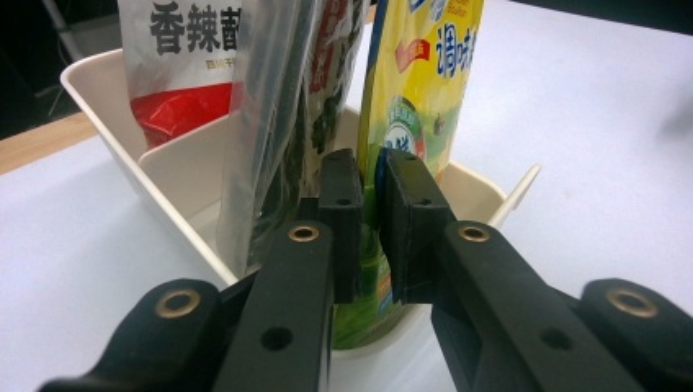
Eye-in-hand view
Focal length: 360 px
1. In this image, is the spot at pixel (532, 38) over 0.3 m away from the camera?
Yes
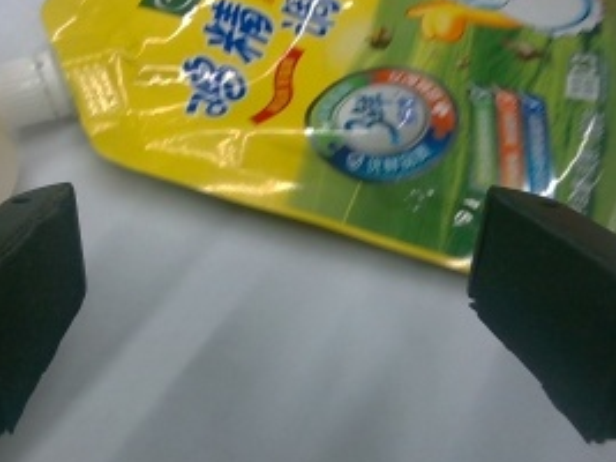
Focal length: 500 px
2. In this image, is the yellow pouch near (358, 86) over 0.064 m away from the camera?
Yes
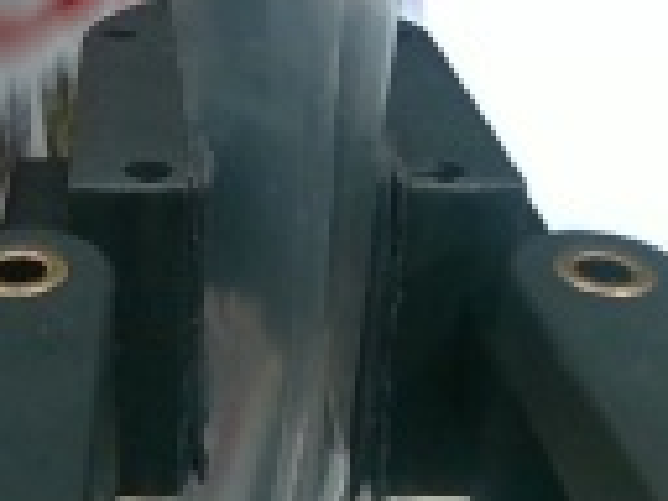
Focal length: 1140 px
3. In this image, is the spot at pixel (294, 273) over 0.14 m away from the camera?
No
